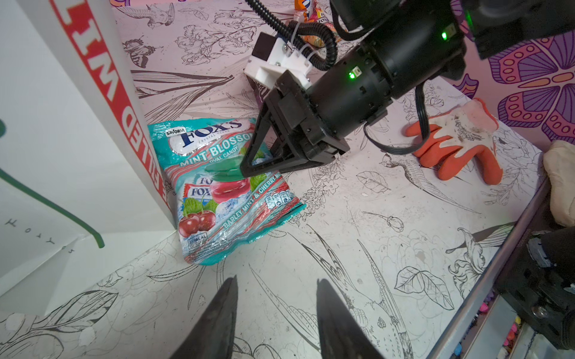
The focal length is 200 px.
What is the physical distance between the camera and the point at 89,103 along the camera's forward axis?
92mm

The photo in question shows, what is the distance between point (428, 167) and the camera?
0.321 m

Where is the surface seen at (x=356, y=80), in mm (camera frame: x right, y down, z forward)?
(63, -71, 160)

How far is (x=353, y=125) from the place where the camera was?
176 mm

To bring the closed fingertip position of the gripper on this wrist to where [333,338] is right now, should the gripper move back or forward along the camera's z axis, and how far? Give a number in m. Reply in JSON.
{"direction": "back", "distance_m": 0.021}

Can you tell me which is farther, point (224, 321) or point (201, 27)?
point (201, 27)

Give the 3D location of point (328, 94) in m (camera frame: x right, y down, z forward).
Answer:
(0.043, -0.065, 0.171)

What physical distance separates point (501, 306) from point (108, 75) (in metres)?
0.409

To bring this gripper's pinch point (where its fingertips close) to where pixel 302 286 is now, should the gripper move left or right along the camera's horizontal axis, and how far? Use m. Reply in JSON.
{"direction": "right", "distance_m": 0.025}

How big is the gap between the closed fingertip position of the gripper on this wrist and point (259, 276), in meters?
0.119

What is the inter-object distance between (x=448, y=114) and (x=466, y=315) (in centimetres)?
29.7

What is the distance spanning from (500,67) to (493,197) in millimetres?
316

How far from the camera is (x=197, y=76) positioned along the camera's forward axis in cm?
34.4

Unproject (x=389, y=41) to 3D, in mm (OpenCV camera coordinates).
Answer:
(81, -92, 146)

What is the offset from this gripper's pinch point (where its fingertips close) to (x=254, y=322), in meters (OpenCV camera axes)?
(-0.022, 0.075, 0.089)

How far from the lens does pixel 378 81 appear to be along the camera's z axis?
0.156m

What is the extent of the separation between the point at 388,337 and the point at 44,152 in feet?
0.947

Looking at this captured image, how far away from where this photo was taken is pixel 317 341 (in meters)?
0.184

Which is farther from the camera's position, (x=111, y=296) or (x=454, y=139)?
(x=454, y=139)

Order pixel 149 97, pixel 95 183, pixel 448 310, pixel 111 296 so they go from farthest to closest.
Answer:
pixel 149 97
pixel 448 310
pixel 111 296
pixel 95 183

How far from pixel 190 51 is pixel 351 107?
349mm

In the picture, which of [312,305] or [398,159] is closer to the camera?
[312,305]

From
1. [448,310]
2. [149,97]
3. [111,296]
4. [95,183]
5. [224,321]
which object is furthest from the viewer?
[149,97]

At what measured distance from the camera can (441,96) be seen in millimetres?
440

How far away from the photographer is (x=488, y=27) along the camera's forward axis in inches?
4.55

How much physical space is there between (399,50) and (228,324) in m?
0.183

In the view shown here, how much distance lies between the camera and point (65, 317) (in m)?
0.165
